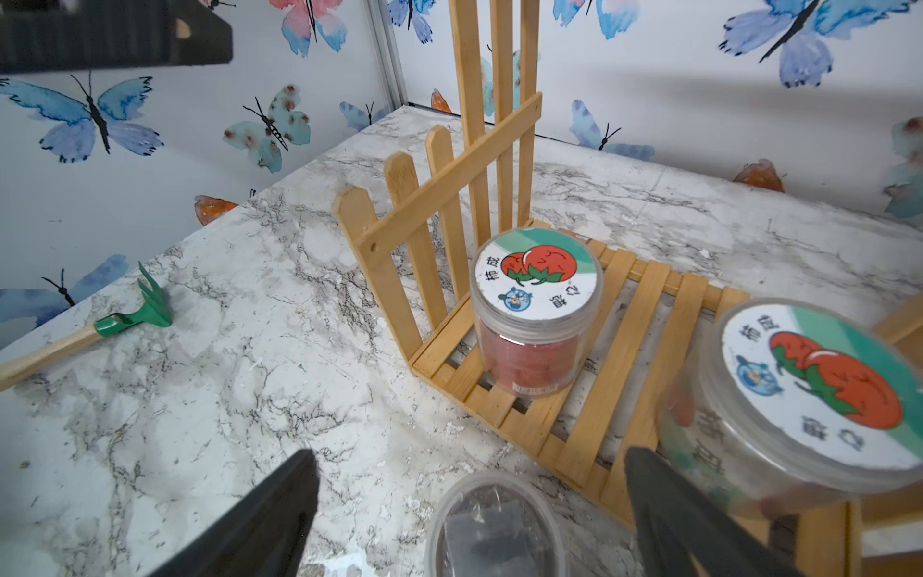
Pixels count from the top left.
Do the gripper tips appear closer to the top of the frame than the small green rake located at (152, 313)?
no
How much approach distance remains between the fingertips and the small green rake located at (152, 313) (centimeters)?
23.2 cm
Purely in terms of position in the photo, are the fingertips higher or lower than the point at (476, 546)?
higher
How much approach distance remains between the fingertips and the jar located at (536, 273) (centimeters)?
12.3 cm
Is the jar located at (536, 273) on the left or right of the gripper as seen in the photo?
right
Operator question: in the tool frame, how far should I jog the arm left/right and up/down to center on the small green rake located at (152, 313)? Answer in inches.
left by 13.3 in / down by 3.6 in
